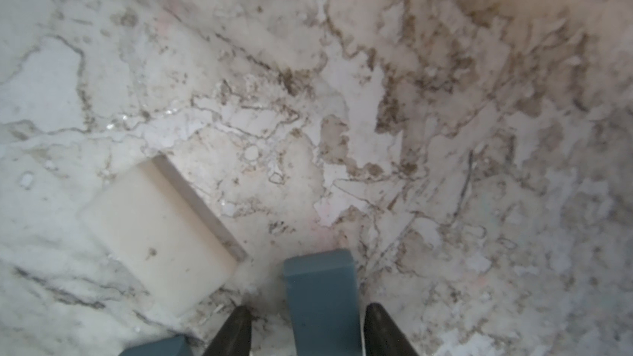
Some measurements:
If a person has spotted the blue-grey eraser at pixel 321,284, is looking leftward in the picture the right advice for finding the white eraser at pixel 140,216?

yes

The arm nudges the blue-grey eraser at pixel 321,284 directly toward the white eraser at pixel 140,216. In which image direction does the blue-grey eraser at pixel 321,284 move, right or left?

left

